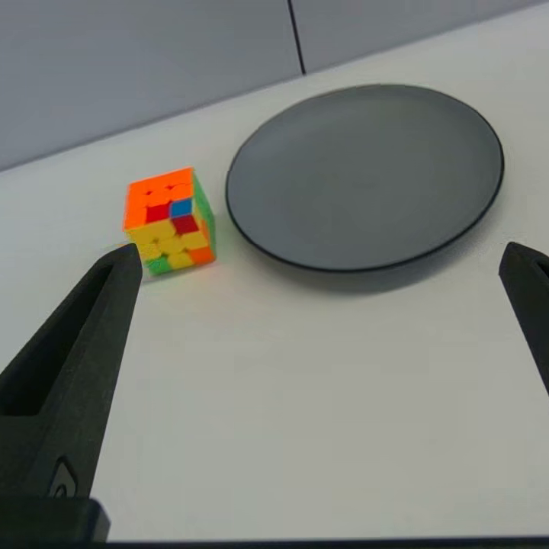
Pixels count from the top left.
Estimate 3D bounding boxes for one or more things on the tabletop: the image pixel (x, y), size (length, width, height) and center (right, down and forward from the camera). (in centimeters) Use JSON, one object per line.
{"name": "gray plate", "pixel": [377, 176], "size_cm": [21.7, 20.7, 2.1], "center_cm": [7.1, -8.5, 41.5]}

